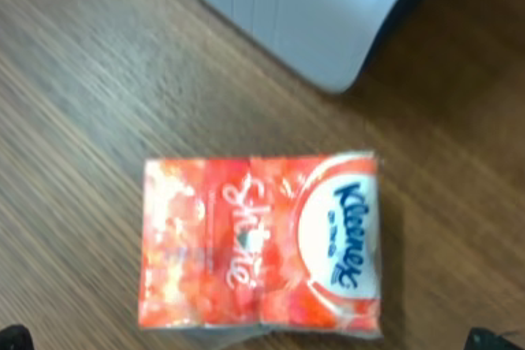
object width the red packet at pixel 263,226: 4.8 centimetres
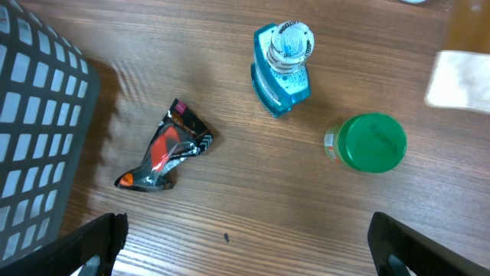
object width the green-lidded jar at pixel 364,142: 6.0 centimetres
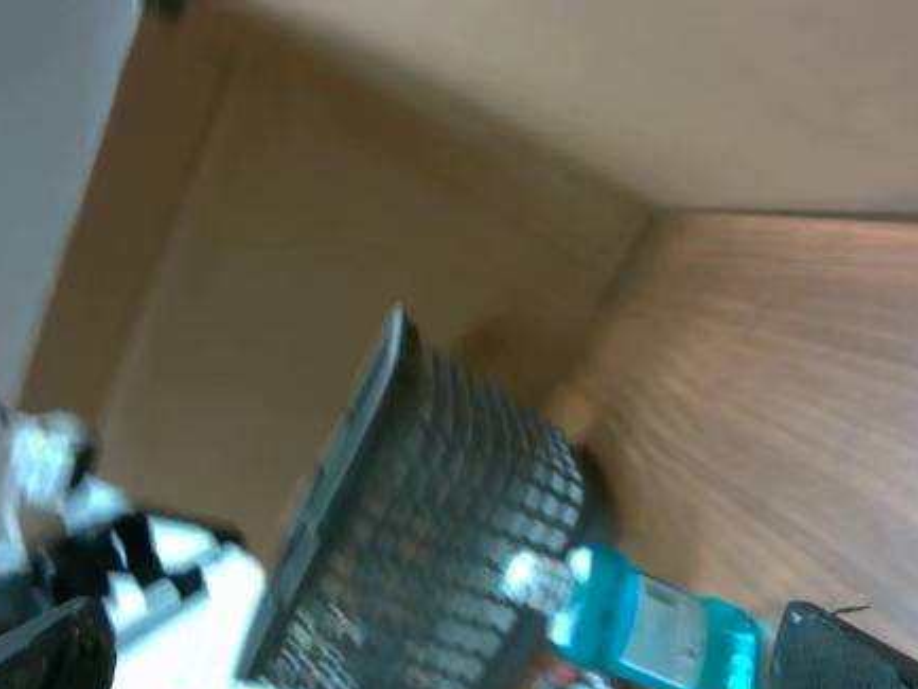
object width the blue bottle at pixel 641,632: 6.5 centimetres
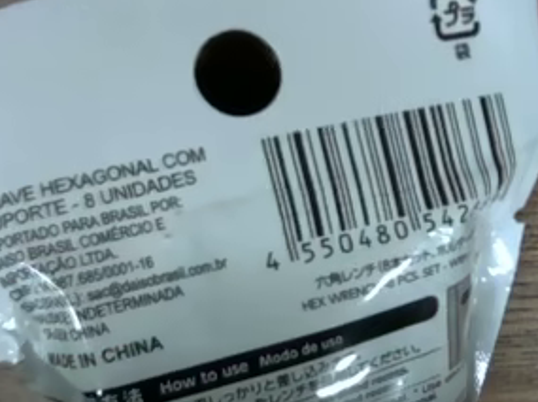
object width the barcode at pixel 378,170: 1.5 centimetres
